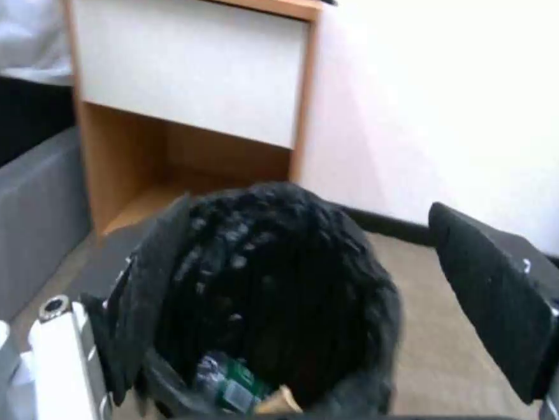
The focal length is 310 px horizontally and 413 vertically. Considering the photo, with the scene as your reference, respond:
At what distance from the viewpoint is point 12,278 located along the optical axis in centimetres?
51.8

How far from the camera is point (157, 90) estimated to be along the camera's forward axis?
19.98 inches

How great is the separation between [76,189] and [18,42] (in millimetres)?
228

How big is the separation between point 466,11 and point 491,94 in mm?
163

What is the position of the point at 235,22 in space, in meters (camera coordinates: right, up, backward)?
(-0.064, 0.205, -0.452)

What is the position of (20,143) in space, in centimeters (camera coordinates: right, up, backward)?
(-45.7, 8.8, -55.1)

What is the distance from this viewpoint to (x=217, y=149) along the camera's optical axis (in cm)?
86.0

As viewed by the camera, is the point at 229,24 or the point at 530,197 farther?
the point at 530,197

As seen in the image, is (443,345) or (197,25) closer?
(197,25)

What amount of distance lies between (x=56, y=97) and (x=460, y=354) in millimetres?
906

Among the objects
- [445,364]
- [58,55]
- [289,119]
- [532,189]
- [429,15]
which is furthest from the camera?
[532,189]

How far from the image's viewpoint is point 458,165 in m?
0.808

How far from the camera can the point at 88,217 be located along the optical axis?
0.697 meters

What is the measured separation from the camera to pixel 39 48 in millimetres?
527

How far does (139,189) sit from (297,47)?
476 mm

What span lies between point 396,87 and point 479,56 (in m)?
0.190

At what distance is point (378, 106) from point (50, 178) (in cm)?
72.8

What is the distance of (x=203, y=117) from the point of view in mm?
514

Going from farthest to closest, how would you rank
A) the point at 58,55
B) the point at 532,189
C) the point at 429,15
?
the point at 532,189
the point at 429,15
the point at 58,55

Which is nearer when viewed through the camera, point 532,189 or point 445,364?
point 445,364

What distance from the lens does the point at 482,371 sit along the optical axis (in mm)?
617

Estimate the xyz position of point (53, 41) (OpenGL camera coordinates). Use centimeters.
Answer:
(-39.6, 22.1, -54.6)

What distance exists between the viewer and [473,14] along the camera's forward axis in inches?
27.19
